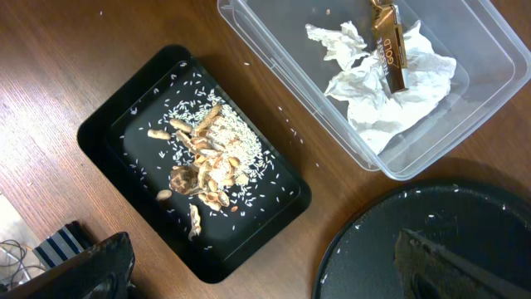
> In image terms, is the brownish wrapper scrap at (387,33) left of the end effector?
No
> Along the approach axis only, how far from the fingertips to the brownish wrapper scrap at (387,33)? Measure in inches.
11.5
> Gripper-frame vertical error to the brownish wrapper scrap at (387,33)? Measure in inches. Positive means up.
2.2
